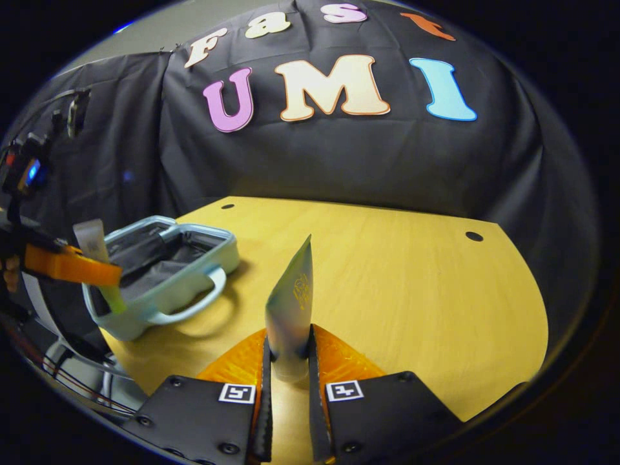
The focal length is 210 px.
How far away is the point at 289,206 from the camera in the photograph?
0.73 metres

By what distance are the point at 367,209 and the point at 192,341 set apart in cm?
63.4

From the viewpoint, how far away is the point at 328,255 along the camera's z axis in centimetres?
44.5

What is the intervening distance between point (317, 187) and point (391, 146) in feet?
1.03

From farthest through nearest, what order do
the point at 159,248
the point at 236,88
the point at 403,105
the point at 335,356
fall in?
the point at 236,88 > the point at 403,105 > the point at 159,248 > the point at 335,356

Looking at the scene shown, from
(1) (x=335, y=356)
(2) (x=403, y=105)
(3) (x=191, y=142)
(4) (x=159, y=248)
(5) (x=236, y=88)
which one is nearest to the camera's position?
(1) (x=335, y=356)

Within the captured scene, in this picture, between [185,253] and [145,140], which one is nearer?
[185,253]

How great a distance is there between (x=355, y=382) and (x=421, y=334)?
23.8cm

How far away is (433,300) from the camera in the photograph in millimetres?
286

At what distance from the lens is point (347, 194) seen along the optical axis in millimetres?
704

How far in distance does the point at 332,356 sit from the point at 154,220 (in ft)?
2.24

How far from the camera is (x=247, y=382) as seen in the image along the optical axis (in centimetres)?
6.8

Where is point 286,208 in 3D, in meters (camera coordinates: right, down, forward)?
(-0.082, -0.098, 0.722)

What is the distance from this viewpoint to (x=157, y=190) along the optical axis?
827mm

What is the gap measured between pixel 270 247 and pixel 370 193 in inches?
15.79

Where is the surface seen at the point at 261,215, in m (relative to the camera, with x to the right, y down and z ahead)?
(-0.161, -0.065, 0.669)

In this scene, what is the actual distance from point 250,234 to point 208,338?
1.169 ft

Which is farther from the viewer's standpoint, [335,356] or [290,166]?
[290,166]

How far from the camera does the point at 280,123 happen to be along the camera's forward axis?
650mm

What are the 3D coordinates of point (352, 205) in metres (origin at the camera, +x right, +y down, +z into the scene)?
(0.151, -0.106, 0.705)

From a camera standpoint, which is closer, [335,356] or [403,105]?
[335,356]

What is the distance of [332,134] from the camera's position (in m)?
0.61

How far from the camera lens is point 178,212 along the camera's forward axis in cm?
92.9
